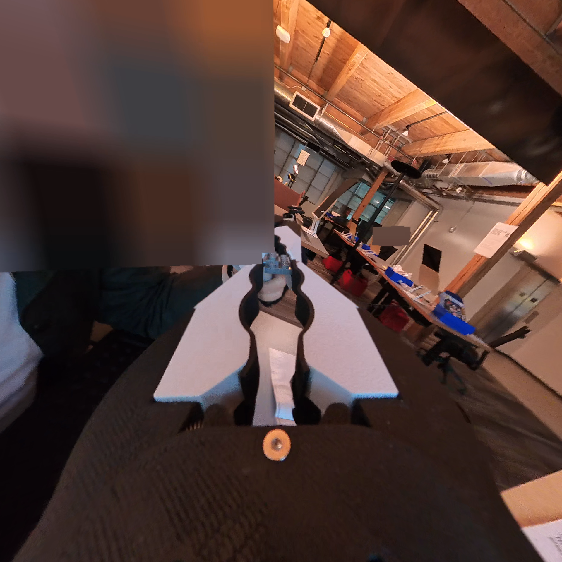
| depth reading for pixel (x=556, y=162) | 8.2 feet |
| pixel (x=479, y=73) to pixel (x=323, y=344) straight line | 11.1 feet |
| pixel (x=388, y=87) camera depth | 15.0 feet |
| measured depth of pixel (x=372, y=395) | 0.2 feet |
| deeper of pixel (x=242, y=320) and pixel (x=479, y=73) | Pixel (x=479, y=73) |
